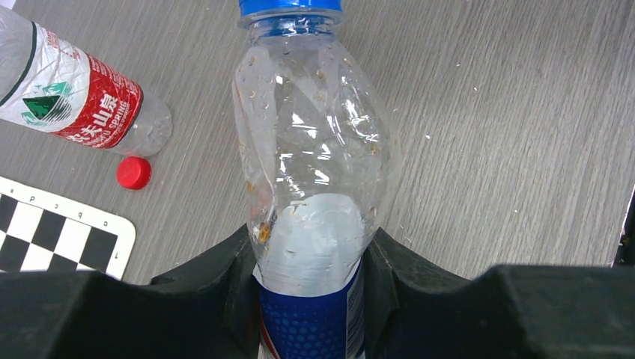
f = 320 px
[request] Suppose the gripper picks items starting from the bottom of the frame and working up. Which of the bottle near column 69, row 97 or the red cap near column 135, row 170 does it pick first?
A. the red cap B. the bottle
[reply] A.
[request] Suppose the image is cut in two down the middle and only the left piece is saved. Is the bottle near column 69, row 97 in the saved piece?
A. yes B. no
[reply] A.
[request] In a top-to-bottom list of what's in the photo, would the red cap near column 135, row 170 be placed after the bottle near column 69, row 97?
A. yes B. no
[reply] A.
